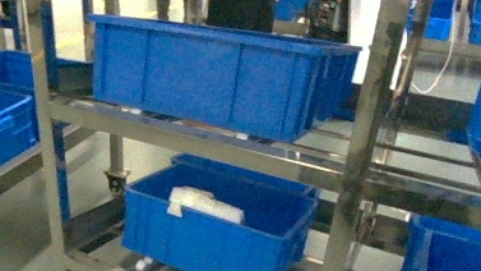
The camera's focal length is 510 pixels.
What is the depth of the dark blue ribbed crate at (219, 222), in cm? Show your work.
True span ~ 45.7 cm
Endpoints: (126, 192), (302, 249)
Apparent span = sqrt((302 - 126)**2 + (249 - 192)**2) = 185 px
Distance = focal length * true span / apparent span = 510 * 45.7 / 185 = 126.0 cm
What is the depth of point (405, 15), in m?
0.714
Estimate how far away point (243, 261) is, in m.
1.186
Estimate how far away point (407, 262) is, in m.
1.357
